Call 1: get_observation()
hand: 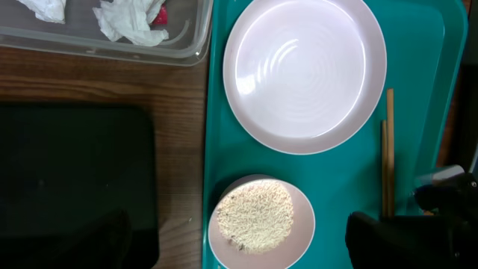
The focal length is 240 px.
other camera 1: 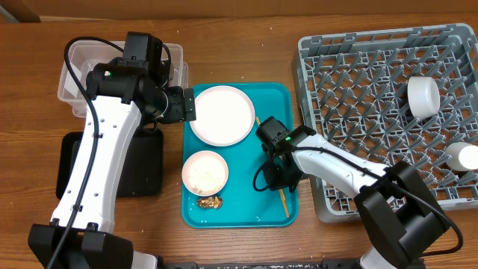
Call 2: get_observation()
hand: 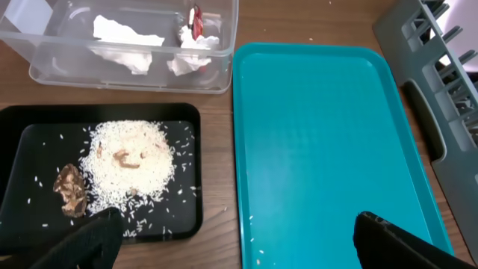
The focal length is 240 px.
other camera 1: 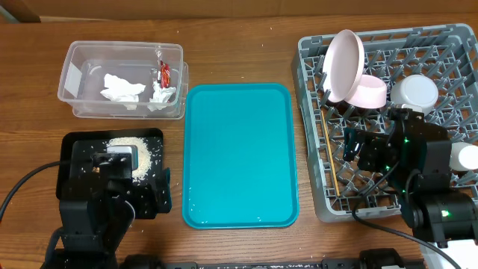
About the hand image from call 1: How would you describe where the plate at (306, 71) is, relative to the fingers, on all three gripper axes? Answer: right: 7.6 centimeters; up: 1.5 centimeters; forward: 21.3 centimeters
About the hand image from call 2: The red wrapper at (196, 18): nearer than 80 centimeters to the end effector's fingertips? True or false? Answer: true
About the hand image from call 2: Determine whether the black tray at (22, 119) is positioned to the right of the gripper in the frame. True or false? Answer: false
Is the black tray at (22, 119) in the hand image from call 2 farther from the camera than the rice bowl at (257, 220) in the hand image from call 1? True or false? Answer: true
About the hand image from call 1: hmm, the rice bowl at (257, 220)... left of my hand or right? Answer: right
